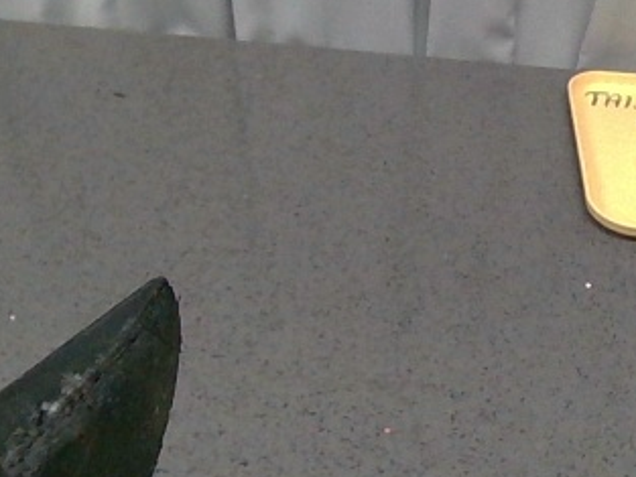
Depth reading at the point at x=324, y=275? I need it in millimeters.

514 millimeters.

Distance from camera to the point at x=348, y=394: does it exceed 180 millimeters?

Yes.

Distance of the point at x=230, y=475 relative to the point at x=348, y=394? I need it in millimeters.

71 millimeters.

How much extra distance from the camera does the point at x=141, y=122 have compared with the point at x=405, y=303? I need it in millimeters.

178 millimeters.

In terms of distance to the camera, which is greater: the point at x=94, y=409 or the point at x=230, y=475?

The point at x=230, y=475.

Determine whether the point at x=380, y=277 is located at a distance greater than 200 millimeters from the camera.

Yes.

